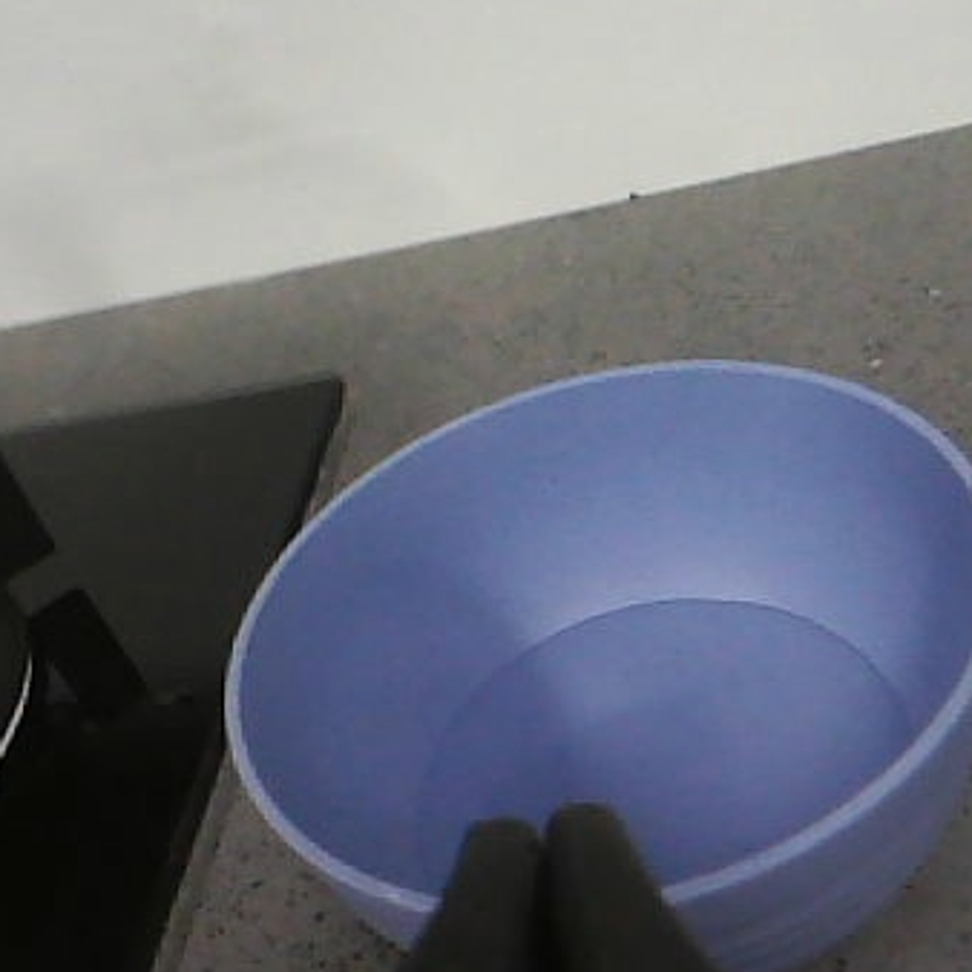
Align with the light blue bowl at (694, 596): left or right? Right
4 in forward along the gripper axis — would that still leave it short of the light blue bowl? Reply YES or NO. YES
